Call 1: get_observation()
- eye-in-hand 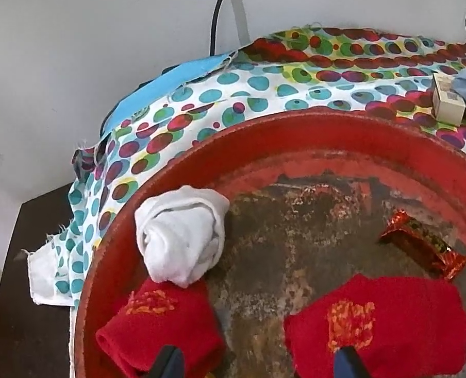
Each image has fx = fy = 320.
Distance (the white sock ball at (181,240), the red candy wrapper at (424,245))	15 centimeters.
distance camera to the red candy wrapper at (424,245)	18 centimeters.
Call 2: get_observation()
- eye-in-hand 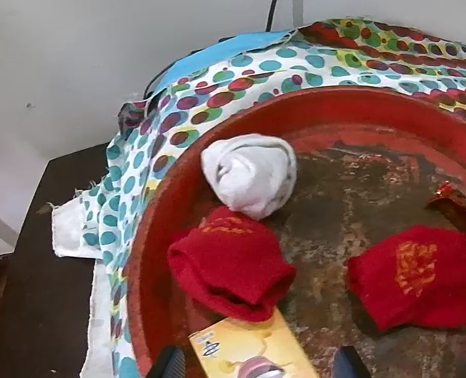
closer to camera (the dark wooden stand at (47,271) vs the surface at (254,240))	The surface at (254,240).
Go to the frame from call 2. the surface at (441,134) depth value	24 centimeters.
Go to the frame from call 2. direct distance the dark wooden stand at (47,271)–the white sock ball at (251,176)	41 centimeters.
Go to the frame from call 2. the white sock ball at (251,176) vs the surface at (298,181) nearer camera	The white sock ball at (251,176).
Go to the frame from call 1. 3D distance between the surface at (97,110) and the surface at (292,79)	31 centimeters.
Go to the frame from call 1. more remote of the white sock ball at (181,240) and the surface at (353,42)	The surface at (353,42).
